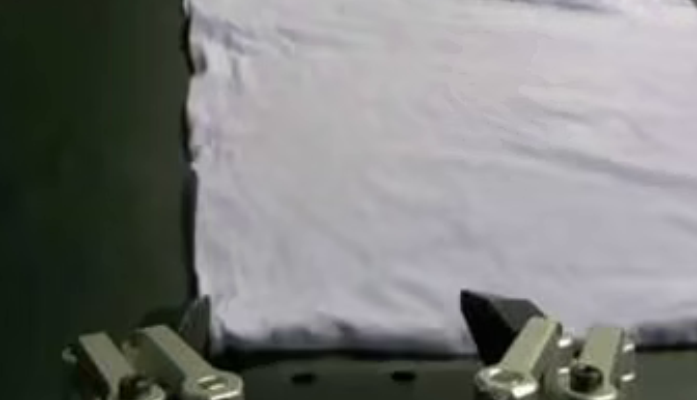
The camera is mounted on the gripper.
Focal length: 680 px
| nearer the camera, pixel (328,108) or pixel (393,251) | Pixel (393,251) |
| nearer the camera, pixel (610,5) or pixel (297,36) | Pixel (297,36) |
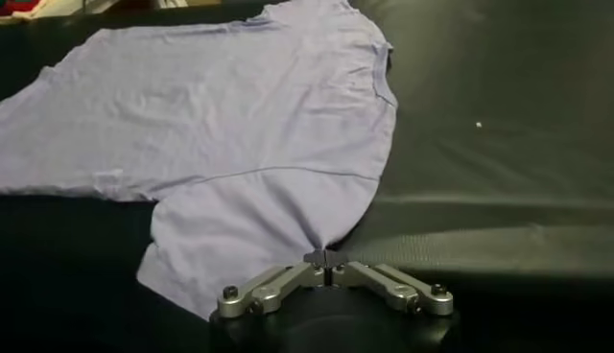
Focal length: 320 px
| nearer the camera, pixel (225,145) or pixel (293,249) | Pixel (293,249) |
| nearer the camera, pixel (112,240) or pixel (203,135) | Pixel (112,240) |
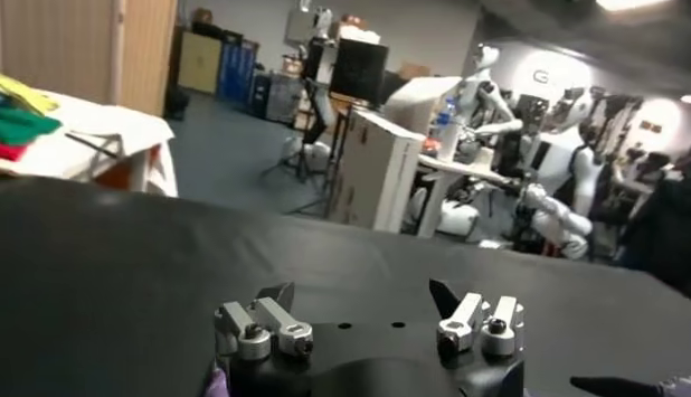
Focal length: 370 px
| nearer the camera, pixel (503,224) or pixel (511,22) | Pixel (503,224) |
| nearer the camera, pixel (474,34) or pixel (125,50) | Pixel (125,50) |
